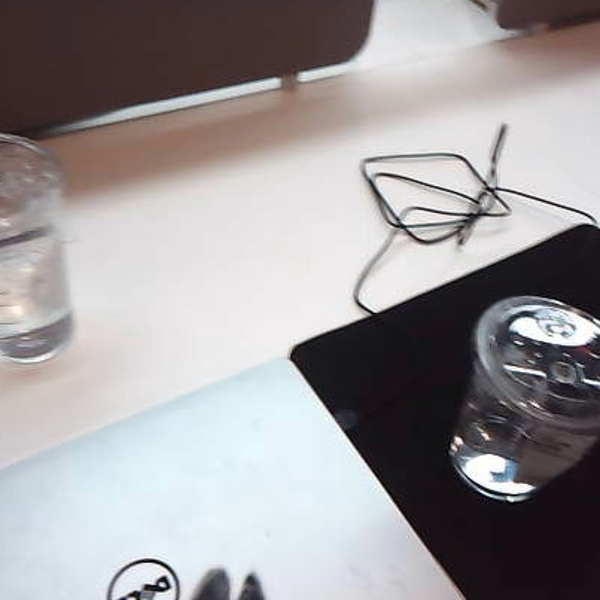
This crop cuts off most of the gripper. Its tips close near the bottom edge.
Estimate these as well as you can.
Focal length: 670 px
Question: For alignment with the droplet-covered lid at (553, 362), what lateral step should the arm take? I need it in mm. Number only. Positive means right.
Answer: 153

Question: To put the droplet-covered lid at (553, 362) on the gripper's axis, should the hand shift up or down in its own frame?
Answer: down

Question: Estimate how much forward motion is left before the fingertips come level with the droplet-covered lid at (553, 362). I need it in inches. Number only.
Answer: 10.7

